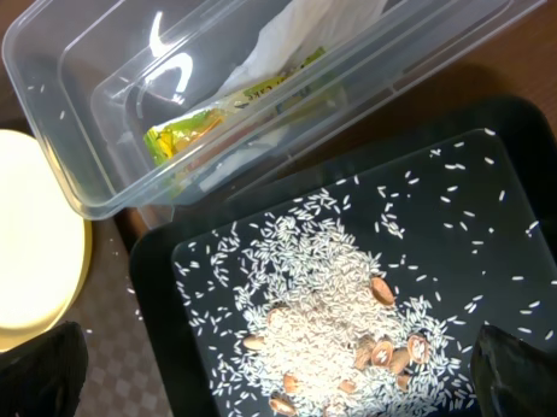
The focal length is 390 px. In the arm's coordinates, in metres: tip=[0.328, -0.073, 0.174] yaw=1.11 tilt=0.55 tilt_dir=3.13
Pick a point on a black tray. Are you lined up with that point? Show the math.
Black tray: at (506, 115)
Spot straight below the gripper: (341, 281)
Offset right in the image: about 0.097 m
Offset up in the image: about 0.101 m
Image right, in the arm's axes = (cos(yaw), sin(yaw)) = (cos(1.11), sin(1.11)) = (0.445, 0.896)
Image up, in the arm's axes = (-sin(yaw), cos(yaw)) = (-0.896, 0.445)
Move = offset right * image right + offset up * image up = 0.097 * (0.445, 0.896) + 0.101 * (-0.896, 0.445) = (-0.047, 0.132) m
Target = tip + move = (0.328, -0.073) + (-0.047, 0.132) = (0.281, 0.059) m
Length of the move = sqrt((-0.047)^2 + 0.132^2) = 0.140 m
Lined up (within 0.02 m)? 0.140 >= 0.02, so no
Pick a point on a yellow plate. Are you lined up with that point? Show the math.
Yellow plate: at (0, 234)
Spot straight below the gripper: (341, 281)
Offset right in the image: about -0.300 m
Offset up in the image: about 0.030 m
Image right, in the arm's axes = (cos(yaw), sin(yaw)) = (cos(1.11), sin(1.11)) = (0.445, 0.896)
Image up, in the arm's axes = (-sin(yaw), cos(yaw)) = (-0.896, 0.445)
Move = offset right * image right + offset up * image up = -0.300 * (0.445, 0.896) + 0.030 * (-0.896, 0.445) = (-0.160, -0.255) m
Target = tip + move = (0.328, -0.073) + (-0.160, -0.255) = (0.168, -0.328) m
Length of the move = sqrt((-0.160)^2 + (-0.255)^2) = 0.301 m
Lined up (within 0.02 m)? 0.301 >= 0.02, so no
